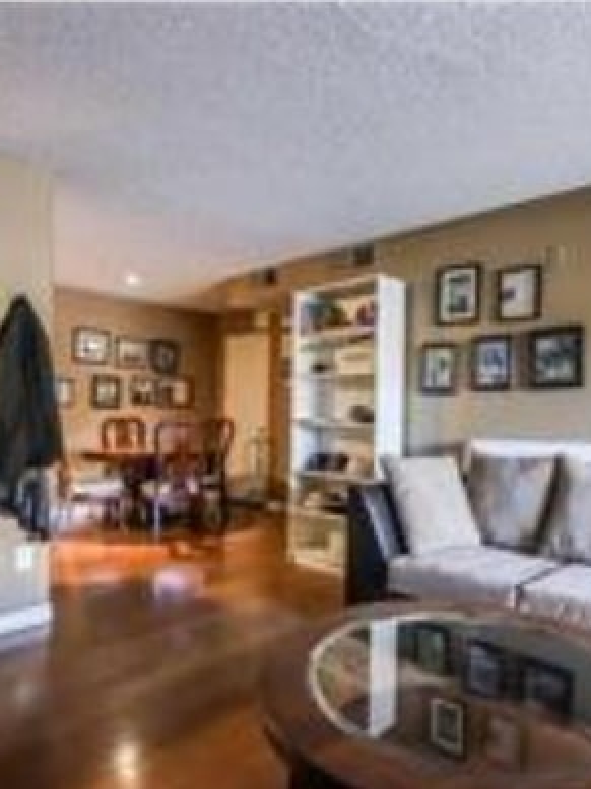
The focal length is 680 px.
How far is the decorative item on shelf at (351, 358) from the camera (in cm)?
487.1
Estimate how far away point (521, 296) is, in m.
4.158
